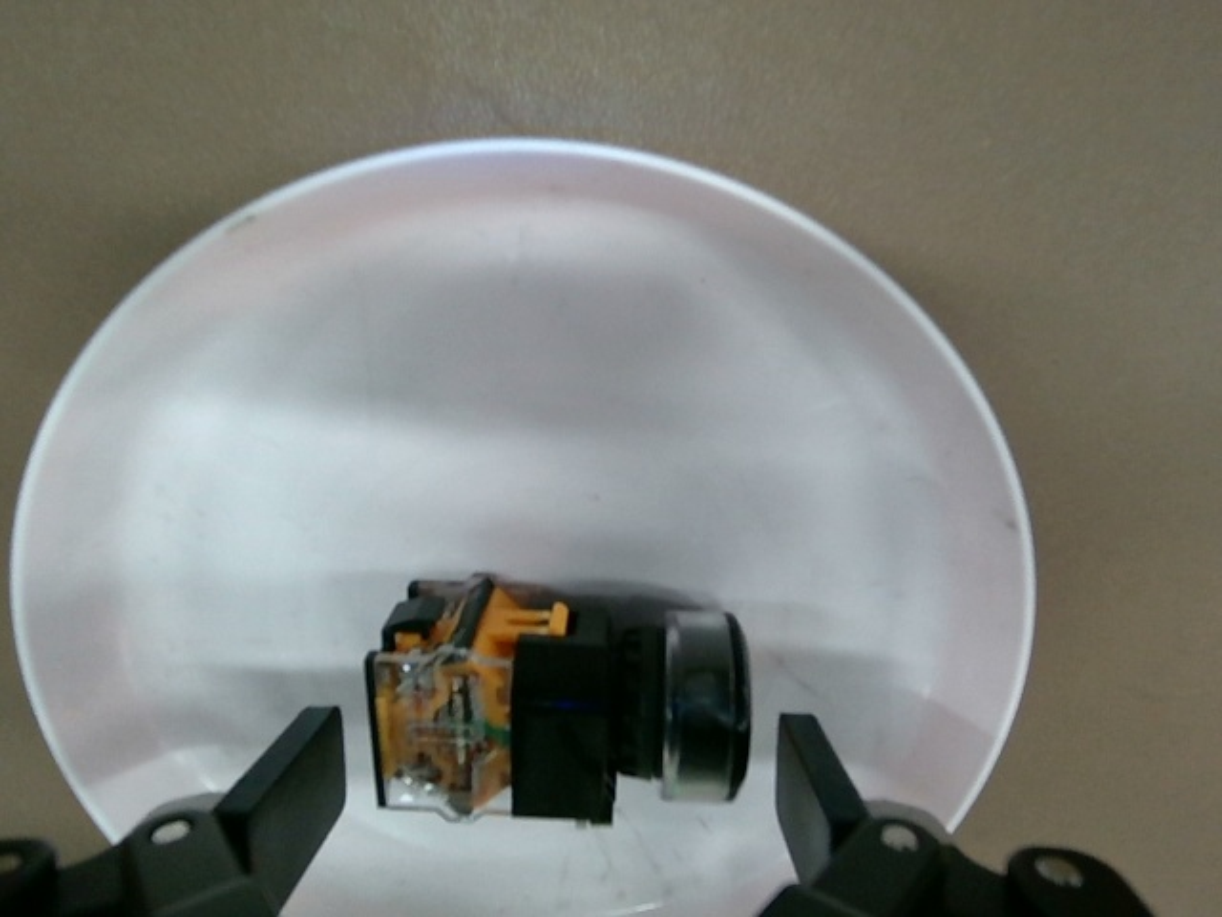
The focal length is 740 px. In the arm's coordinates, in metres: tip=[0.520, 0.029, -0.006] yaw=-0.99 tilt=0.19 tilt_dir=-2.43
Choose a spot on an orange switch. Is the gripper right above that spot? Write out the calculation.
Orange switch: at (550, 717)
Spot straight below the gripper: (567, 730)
Gap right in the image ≈ -0.002 m
Gap up in the image ≈ 0.025 m
Image right, in the arm's axes = (cos(yaw), sin(yaw)) = (cos(-0.99), sin(-0.99)) = (0.549, -0.836)
Image up, in the arm's axes = (-sin(yaw), cos(yaw)) = (0.836, 0.549)
Move = gap right · image right + gap up · image up = -0.002 · (0.549, -0.836) + 0.025 · (0.836, 0.549) = (0.020, 0.015) m
Goal = tip + move = (0.520, 0.029) + (0.020, 0.015) = (0.540, 0.044) m
Distance to move = √(0.020² + 0.015²) = 0.025 m
Lined up (within 0.02 m)? 0.025 ≥ 0.02, so no
